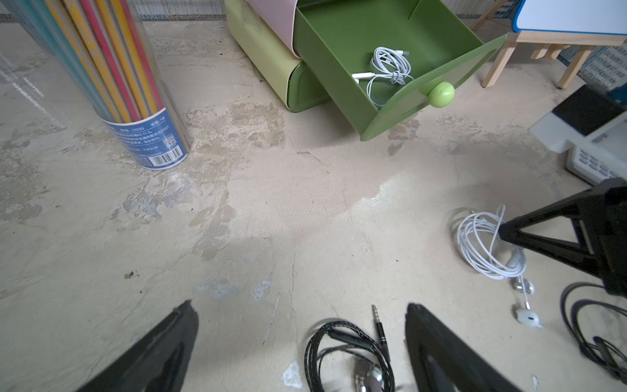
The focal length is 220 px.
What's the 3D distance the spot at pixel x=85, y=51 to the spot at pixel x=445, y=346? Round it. 25 cm
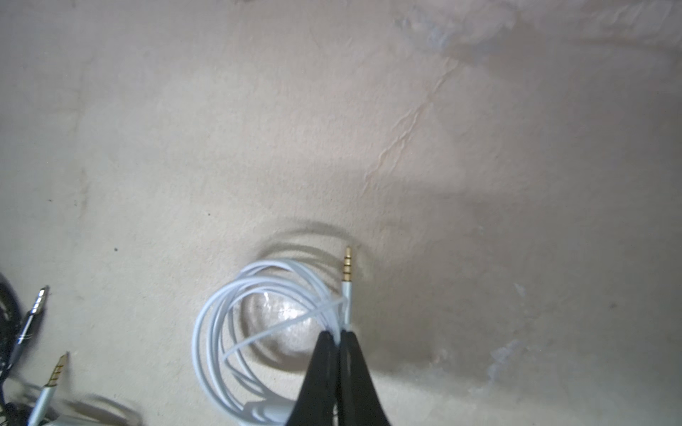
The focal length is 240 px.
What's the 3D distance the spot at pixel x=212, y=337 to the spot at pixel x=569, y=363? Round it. 16 cm
